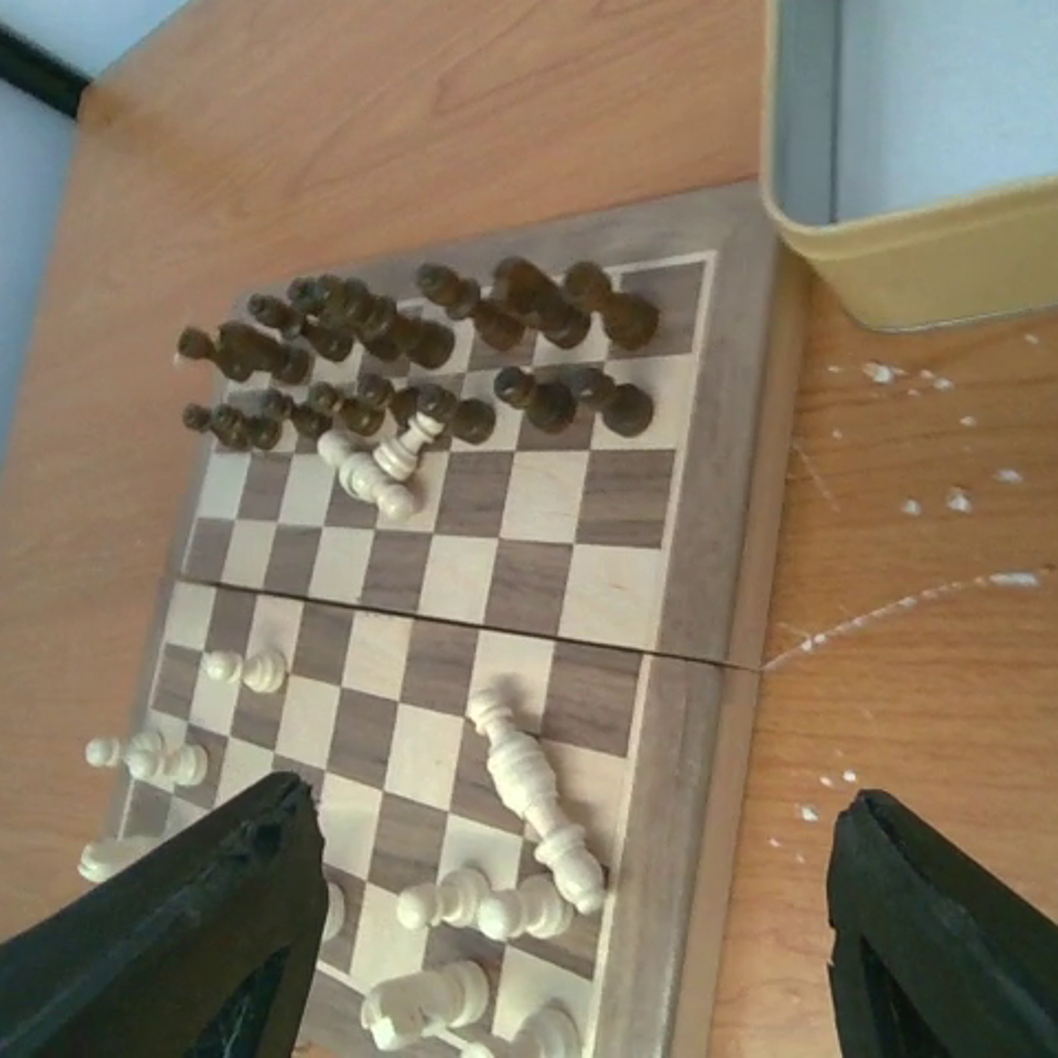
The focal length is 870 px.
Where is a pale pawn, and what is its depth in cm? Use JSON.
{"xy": [408, 1008], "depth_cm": 22.5}
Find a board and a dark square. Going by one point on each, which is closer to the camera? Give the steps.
Board: at (644, 732), depth ≈ 23.5 cm
Dark square: at (532, 571), depth ≈ 27.0 cm
Depths: 23.5 < 27.0
Closer to the camera: board
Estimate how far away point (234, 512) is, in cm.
37.5
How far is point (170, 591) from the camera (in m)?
0.390
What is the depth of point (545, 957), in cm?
23.8
